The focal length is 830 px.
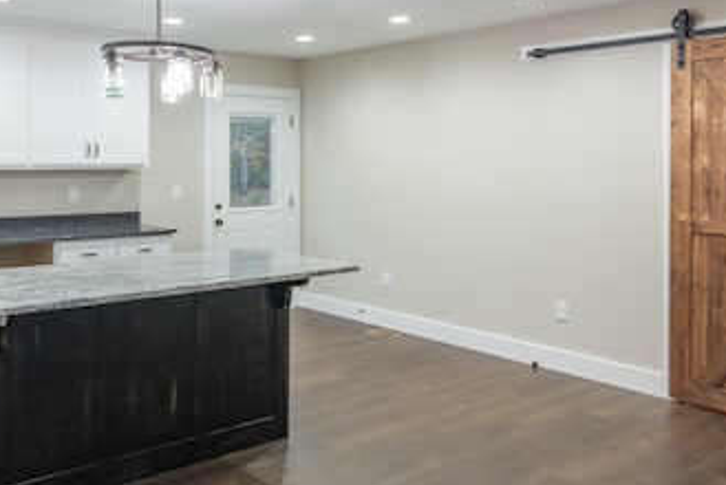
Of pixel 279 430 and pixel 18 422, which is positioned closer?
pixel 18 422

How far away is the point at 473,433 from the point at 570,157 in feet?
7.14

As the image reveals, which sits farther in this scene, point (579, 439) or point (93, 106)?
point (93, 106)

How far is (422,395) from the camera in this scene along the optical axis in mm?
5060

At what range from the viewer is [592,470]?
393 centimetres

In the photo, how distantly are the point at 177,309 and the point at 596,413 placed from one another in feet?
8.33

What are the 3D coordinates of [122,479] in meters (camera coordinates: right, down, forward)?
(-1.05, 1.03, 3.47)

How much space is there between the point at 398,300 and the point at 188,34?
2.73 m

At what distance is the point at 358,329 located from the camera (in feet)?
22.9

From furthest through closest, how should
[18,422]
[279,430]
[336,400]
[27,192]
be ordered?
1. [27,192]
2. [336,400]
3. [279,430]
4. [18,422]

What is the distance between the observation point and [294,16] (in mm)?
5554

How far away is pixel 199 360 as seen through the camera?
12.4 ft

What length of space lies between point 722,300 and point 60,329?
12.1 ft

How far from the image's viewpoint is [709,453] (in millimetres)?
4249

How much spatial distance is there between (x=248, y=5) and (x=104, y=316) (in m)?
2.53

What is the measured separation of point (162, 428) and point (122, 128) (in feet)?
10.0

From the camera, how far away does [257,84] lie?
7.48 metres

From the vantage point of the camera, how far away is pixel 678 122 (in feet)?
16.8

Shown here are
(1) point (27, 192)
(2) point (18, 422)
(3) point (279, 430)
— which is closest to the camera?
(2) point (18, 422)

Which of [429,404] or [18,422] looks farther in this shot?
[429,404]

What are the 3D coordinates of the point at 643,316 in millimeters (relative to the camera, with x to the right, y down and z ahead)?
(1715, 467, 5371)

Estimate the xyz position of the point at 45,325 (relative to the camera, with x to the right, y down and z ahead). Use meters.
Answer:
(-1.27, 0.33, 3.20)

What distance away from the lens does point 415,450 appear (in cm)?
409
